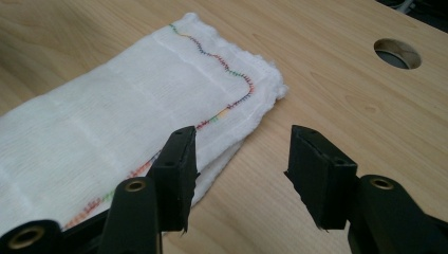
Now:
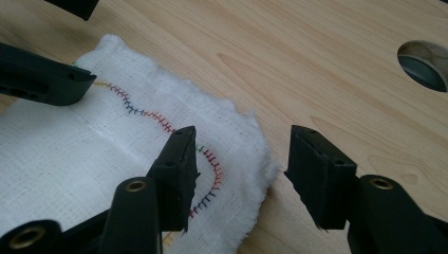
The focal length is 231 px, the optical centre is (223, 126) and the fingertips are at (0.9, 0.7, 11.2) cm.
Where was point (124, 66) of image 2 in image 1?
[198, 28]
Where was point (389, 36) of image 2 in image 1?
[369, 34]
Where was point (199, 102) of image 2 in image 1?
[241, 53]
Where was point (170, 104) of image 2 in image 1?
[225, 51]
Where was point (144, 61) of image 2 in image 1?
[210, 28]
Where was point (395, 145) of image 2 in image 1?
[364, 92]
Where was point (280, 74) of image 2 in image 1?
[292, 48]
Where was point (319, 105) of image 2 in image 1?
[316, 67]
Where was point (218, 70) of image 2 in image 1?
[252, 42]
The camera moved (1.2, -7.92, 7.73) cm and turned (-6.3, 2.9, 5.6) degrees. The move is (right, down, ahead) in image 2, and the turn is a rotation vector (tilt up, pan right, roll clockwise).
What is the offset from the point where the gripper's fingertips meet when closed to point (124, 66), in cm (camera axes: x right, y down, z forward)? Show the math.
Match in image 1: (198, 28)
Lens distortion: small
With the camera's turn undone = (198, 28) rotated by (6.3, -2.9, -5.6) degrees = (173, -1)
Disparity in y = -1 - 66 = -67 px
Pixels from centre = -1 - 126 = -127 px
Depth = (focal length * move down - pixels from centre * move ahead) / disparity = (231 * (-7.92) - (-127) * 7.73) / (-67) = (-1829.52 - (-981.71)) / (-67) = -847.81 / (-67) = 12.7 cm
Right of the camera = (x - centre x) * depth / focal length = (124 - 223) * 12.7 / 231 = -5.4 cm
Down from the camera = (y - centre y) * depth / focal length = (66 - 126) * 12.7 / 231 = -3.3 cm
Offset = (right, down, depth) - fingertips = (-5.4, -3.3, 12.7) - (0.9, 0.7, 11.2) = (-6.3, -4.0, 1.5) cm
Between the fingers? no
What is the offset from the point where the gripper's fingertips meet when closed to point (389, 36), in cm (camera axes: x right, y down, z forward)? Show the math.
Match in image 1: (369, 34)
Lens distortion: small
With the camera's turn undone = (369, 34) rotated by (6.3, -2.9, -5.6) degrees = (349, -7)
Disparity in y = -7 - 36 = -43 px
Pixels from centre = -7 - 126 = -133 px
Depth = (focal length * move down - pixels from centre * move ahead) / disparity = (231 * (-7.92) - (-133) * 7.73) / (-43) = (-1829.52 - (-1028.09)) / (-43) = -801.43 / (-43) = 18.6 cm
Right of the camera ≈ 13.5 cm
Down from the camera ≈ -7.4 cm
Offset = (right, down, depth) - fingertips = (13.5, -7.4, 18.6) - (0.9, 0.7, 11.2) = (12.6, -8.1, 7.4) cm
Between the fingers? no
